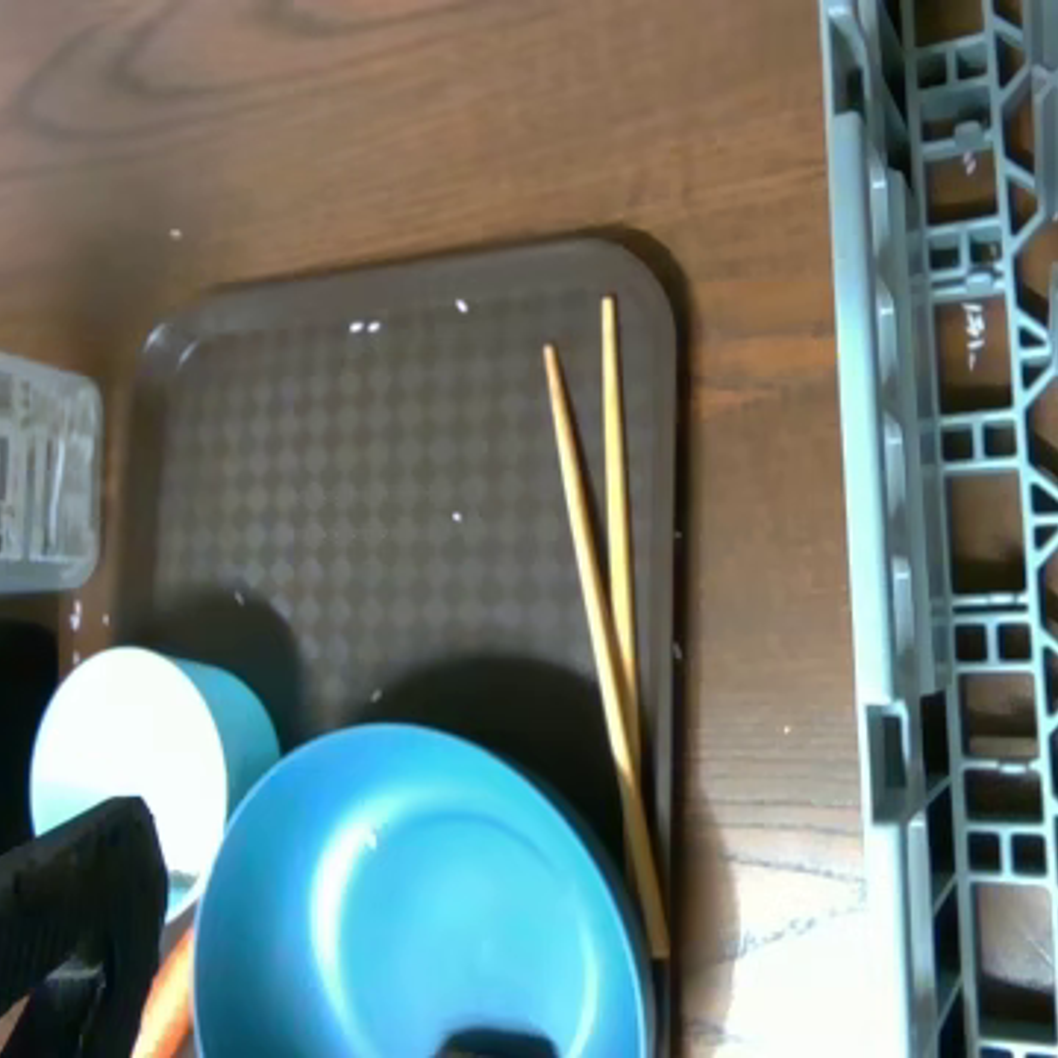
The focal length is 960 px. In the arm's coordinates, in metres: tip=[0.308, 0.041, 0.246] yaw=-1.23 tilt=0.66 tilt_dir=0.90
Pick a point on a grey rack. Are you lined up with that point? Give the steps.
Grey rack: at (985, 836)
Spot straight below the gripper: (919, 725)
Error right in the image ≈ 0.011 m
Error up in the image ≈ -0.040 m
Image right, in the arm's axes = (cos(yaw), sin(yaw)) = (cos(-1.23), sin(-1.23)) = (0.334, -0.942)
Image up, in the arm's axes = (-sin(yaw), cos(yaw)) = (0.942, 0.334)
Move = error right * image right + error up * image up = 0.011 * (0.334, -0.942) + (-0.040) * (0.942, 0.334) = (-0.034, -0.024) m
Target = tip + move = (0.308, 0.041) + (-0.034, -0.024) = (0.274, 0.017) m
Length of the move = sqrt((-0.034)^2 + (-0.024)^2) = 0.042 m
Lined up (within 0.02 m)? 0.042 >= 0.02, so no
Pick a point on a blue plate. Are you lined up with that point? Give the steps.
Blue plate: at (412, 924)
Spot straight below the gripper: (919, 725)
Error right in the image ≈ -0.220 m
Error up in the image ≈ -0.097 m
Image right, in the arm's axes = (cos(yaw), sin(yaw)) = (cos(-1.23), sin(-1.23)) = (0.334, -0.942)
Image up, in the arm's axes = (-sin(yaw), cos(yaw)) = (0.942, 0.334)
Move = error right * image right + error up * image up = -0.220 * (0.334, -0.942) + (-0.097) * (0.942, 0.334) = (-0.165, 0.175) m
Target = tip + move = (0.308, 0.041) + (-0.165, 0.175) = (0.143, 0.216) m
Length of the move = sqrt((-0.165)^2 + 0.175^2) = 0.241 m
Lined up (within 0.02 m)? 0.241 >= 0.02, so no
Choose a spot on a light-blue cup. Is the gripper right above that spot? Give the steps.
Light-blue cup: at (157, 733)
Spot straight below the gripper: (919, 725)
Error right in the image ≈ -0.357 m
Error up in the image ≈ -0.022 m
Image right, in the arm's axes = (cos(yaw), sin(yaw)) = (cos(-1.23), sin(-1.23)) = (0.334, -0.942)
Image up, in the arm's axes = (-sin(yaw), cos(yaw)) = (0.942, 0.334)
Move = error right * image right + error up * image up = -0.357 * (0.334, -0.942) + (-0.022) * (0.942, 0.334) = (-0.140, 0.329) m
Target = tip + move = (0.308, 0.041) + (-0.140, 0.329) = (0.168, 0.370) m
Length of the move = sqrt((-0.140)^2 + 0.329^2) = 0.358 m
Lined up (within 0.02 m)? 0.358 >= 0.02, so no
